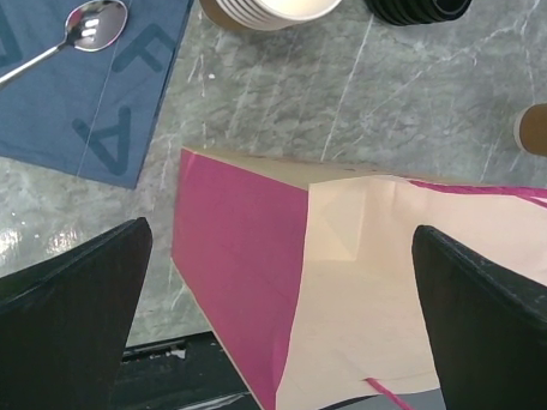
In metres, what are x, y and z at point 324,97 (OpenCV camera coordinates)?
(0.054, -0.113, 0.489)

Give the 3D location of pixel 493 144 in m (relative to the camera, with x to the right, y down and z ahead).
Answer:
(0.284, -0.078, 0.587)

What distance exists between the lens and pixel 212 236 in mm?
318

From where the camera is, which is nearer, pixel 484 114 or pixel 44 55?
pixel 44 55

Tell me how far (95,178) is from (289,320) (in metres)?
0.277

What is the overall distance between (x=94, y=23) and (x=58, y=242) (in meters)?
0.191

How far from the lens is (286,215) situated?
21.7 cm

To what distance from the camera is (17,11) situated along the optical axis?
374 mm

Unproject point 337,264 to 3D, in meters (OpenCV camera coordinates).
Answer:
(0.029, 0.026, 0.211)

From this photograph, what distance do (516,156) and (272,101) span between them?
355 millimetres

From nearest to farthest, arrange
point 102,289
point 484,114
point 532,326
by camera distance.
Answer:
point 532,326, point 102,289, point 484,114

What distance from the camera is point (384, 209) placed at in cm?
21.3

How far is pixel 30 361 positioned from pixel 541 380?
8.6cm

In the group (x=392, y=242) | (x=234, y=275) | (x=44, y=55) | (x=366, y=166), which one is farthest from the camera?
(x=366, y=166)

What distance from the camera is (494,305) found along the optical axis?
0.086m

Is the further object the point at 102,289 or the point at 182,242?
the point at 182,242

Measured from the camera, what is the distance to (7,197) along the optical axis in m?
0.402

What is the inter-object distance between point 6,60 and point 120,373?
0.296 meters

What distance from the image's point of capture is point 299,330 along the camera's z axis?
0.689ft

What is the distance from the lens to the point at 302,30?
467 mm

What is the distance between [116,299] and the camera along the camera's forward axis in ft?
0.417

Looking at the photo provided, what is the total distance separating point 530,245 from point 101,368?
0.750ft

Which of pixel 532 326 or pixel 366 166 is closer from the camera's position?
pixel 532 326
